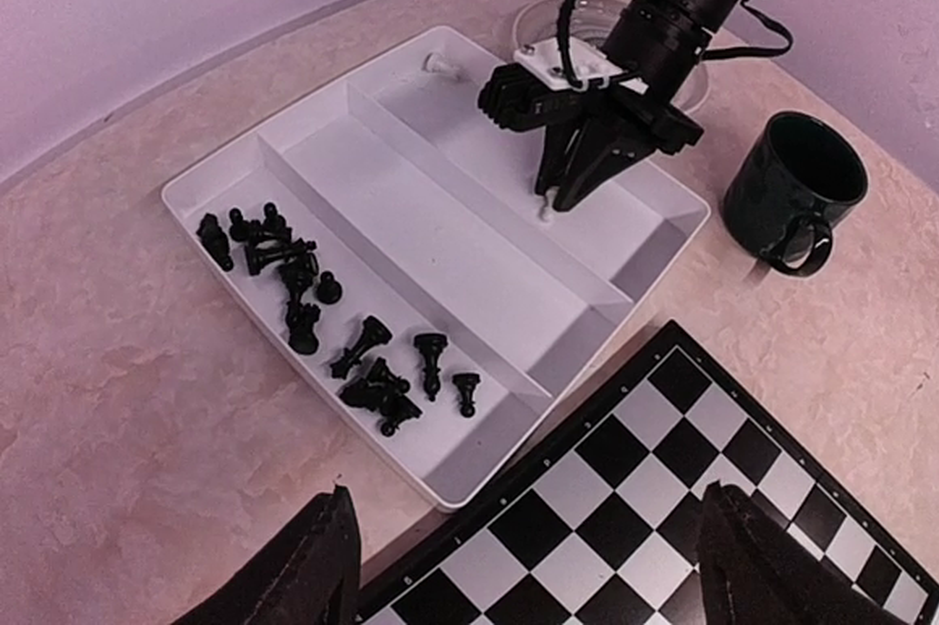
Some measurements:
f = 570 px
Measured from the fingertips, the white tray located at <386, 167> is 33 cm away.
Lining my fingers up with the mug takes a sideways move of 17 cm right.
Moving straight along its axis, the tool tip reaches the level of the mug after 29 cm.
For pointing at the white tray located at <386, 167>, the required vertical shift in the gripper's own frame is down.
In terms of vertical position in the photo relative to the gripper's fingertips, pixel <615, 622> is further down.
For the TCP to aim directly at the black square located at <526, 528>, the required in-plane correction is 0 cm right and 16 cm down.
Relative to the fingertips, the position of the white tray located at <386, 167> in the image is higher.
